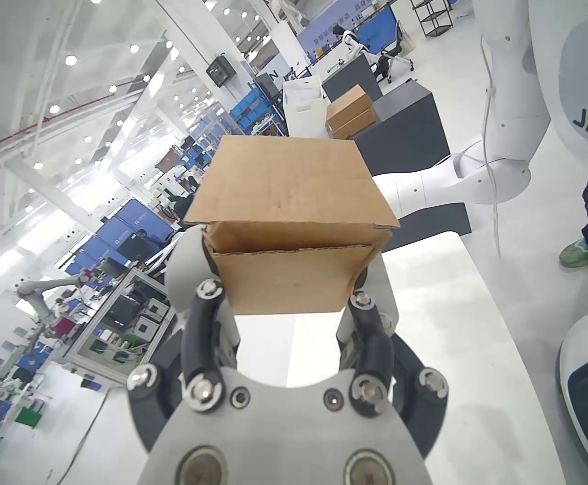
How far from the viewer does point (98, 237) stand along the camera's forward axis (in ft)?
20.587

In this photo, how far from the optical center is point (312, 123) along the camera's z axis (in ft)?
3.704

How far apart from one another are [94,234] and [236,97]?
600.9cm

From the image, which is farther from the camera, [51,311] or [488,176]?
[51,311]

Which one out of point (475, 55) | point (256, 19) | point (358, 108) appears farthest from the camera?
point (256, 19)

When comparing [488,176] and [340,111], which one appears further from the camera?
[340,111]

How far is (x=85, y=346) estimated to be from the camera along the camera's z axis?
223.4 cm

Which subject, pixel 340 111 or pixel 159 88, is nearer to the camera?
pixel 340 111

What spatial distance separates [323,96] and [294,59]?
789.2 centimetres

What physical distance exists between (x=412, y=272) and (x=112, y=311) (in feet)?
12.303

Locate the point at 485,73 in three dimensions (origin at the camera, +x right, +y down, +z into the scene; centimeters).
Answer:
(231.2, -199.9, 228.7)

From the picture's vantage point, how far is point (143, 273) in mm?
2905

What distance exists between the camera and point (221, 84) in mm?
6433

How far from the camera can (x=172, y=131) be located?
7055 millimetres

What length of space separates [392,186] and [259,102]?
7539 millimetres

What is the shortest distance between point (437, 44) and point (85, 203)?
9826 millimetres

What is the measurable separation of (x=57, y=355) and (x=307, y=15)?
33.793 ft

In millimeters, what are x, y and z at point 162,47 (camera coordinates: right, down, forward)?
(-4251, -6742, 6969)

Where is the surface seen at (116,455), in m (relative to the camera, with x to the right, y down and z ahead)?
(-1.693, 2.093, 1.948)

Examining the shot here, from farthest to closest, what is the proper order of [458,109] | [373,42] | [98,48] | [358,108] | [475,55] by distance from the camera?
1. [98,48]
2. [373,42]
3. [475,55]
4. [458,109]
5. [358,108]

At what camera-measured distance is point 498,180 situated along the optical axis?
355 millimetres

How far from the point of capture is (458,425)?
39.2 centimetres

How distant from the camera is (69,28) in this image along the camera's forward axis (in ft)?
15.163
